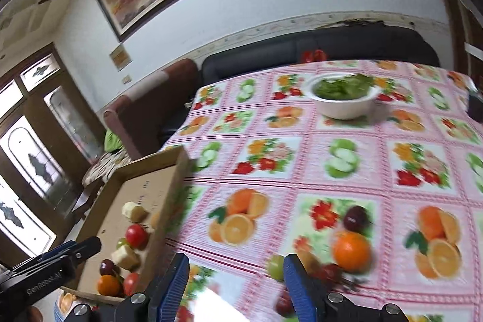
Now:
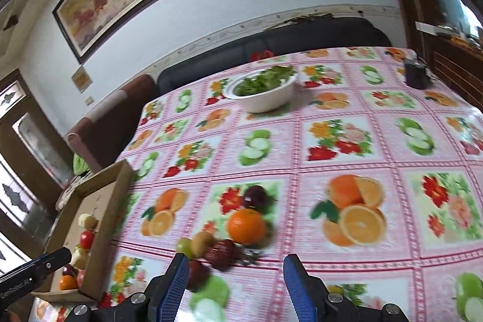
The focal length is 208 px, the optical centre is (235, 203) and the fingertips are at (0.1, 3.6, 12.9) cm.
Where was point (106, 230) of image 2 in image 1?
[162, 226]
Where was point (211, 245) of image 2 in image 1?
[314, 267]
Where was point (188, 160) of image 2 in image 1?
[262, 158]
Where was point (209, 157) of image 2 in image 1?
[289, 160]
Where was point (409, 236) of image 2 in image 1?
[475, 273]
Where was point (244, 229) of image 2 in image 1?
[356, 255]
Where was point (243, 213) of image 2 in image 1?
[353, 237]
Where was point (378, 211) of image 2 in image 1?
[456, 248]
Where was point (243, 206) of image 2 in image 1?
[344, 226]
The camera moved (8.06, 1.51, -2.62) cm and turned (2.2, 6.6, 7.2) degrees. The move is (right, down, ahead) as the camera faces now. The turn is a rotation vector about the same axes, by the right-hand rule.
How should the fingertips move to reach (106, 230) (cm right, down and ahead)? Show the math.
Same point in image 1: (162, 226)
Lens distortion: too large to triangulate
Depth ≈ 28.2 cm
Right of the camera ≈ -20.3 cm
Down from the camera ≈ 4.1 cm
Offset = (right, down, depth) − fingertips = (-20.3, 4.1, 28.2) − (0.1, 3.6, 12.9) = (-20.4, 0.5, 15.3) cm
Between the fingers? no
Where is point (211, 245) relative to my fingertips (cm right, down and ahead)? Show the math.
Same point in image 1: (314, 267)
Lens distortion: too large to triangulate
Depth ≈ 20.1 cm
Right of the camera = (x − centre x) × depth / focal length = (211 − 235) × 20.1 / 208 = -2.3 cm
Down from the camera = (y − centre y) × depth / focal length = (245 − 203) × 20.1 / 208 = 4.1 cm
Offset = (right, down, depth) − fingertips = (-2.3, 4.1, 20.1) − (0.1, 3.6, 12.9) = (-2.4, 0.5, 7.2) cm
Between the fingers? no
